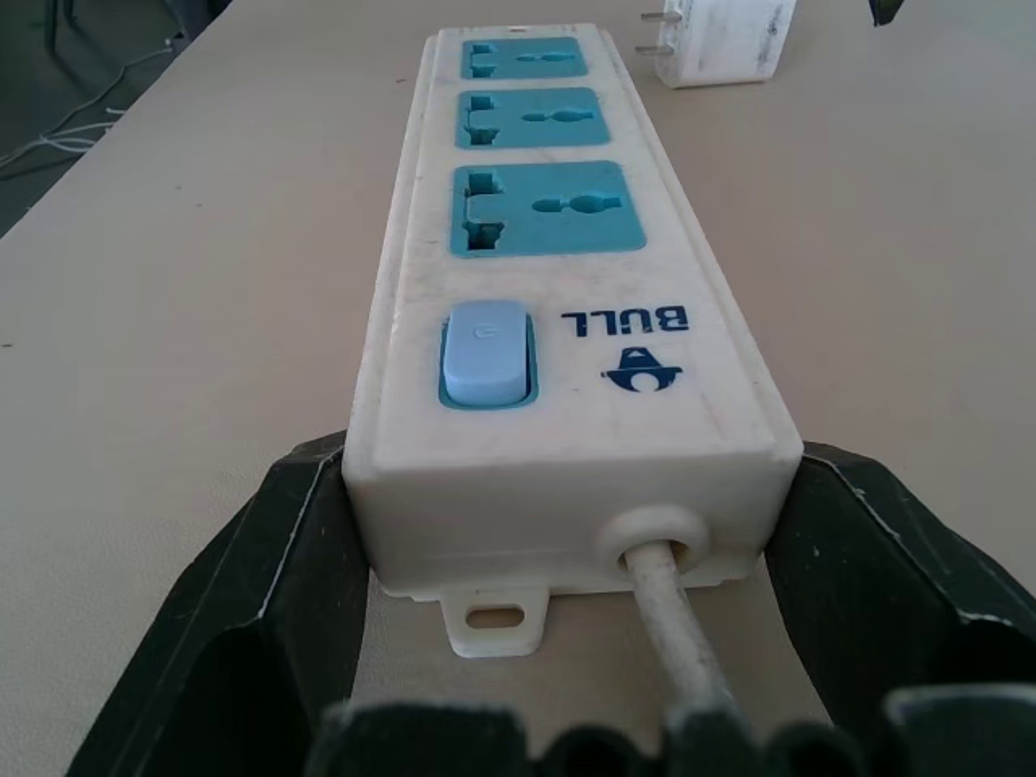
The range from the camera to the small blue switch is 83 mm.
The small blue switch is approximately 11 mm in width.
